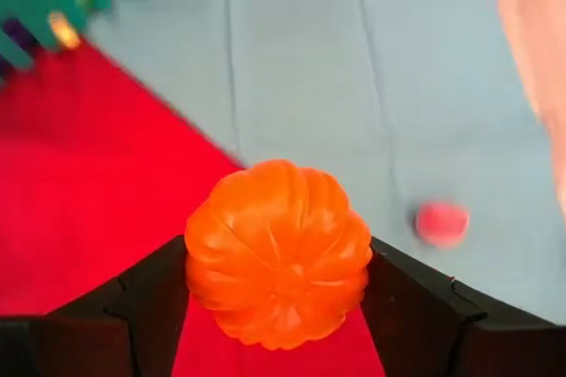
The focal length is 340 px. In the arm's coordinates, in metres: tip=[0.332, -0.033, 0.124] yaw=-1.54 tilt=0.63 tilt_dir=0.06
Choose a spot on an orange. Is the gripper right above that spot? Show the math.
Orange: pixel (277, 252)
Where the gripper would land: (271, 251)
Gap right in the image ≈ 0.000 m
Gap up in the image ≈ -0.003 m
Image right, in the arm's axes = (cos(yaw), sin(yaw)) = (cos(-1.54), sin(-1.54)) = (0.031, -1.000)
Image up, in the arm's axes = (-sin(yaw), cos(yaw)) = (1.000, 0.031)
Move = gap right * image right + gap up * image up = 0.000 * (0.031, -1.000) + (-0.003) * (1.000, 0.031) = (-0.003, 0.000) m
Target = tip + move = (0.332, -0.033) + (-0.003, 0.000) = (0.329, -0.033) m
Distance to move = sqrt((-0.003)^2 + 0.000^2) = 0.003 m
Lined up (within 0.02 m)? 0.003 < 0.02, so yes
